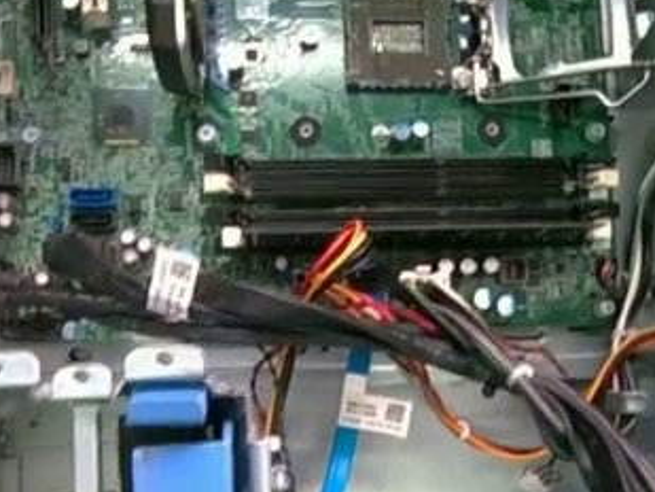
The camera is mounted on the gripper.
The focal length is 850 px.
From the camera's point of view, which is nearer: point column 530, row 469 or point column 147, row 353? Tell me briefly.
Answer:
Looks like point column 147, row 353.
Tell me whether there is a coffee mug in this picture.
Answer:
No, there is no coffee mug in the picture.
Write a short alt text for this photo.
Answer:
The inside of an open computer, with a green circuit board, black memory slots and bundled cables.
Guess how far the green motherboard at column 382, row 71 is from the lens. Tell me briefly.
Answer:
Looks like 34.3 cm.
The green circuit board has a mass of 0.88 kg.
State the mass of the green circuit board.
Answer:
The green circuit board has a mass of 0.88 kg.
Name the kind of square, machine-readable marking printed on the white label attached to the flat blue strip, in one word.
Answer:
QR
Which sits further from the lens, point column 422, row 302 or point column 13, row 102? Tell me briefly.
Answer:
Point column 13, row 102, it's more distant.
